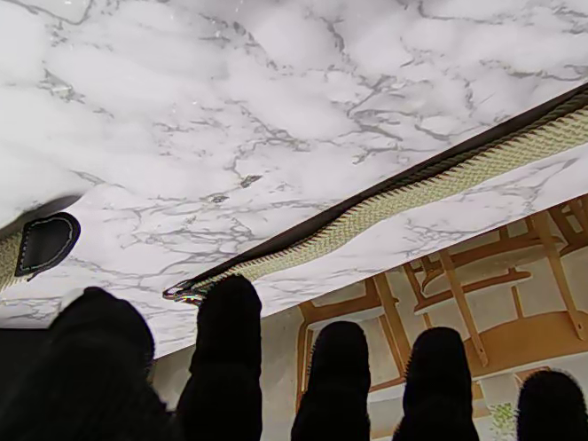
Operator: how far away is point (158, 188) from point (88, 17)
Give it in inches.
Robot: roughly 5 inches
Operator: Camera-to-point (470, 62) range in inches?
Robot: roughly 9 inches
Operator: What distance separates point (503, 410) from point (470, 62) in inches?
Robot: roughly 19 inches
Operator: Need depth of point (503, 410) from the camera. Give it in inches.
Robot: roughly 22 inches
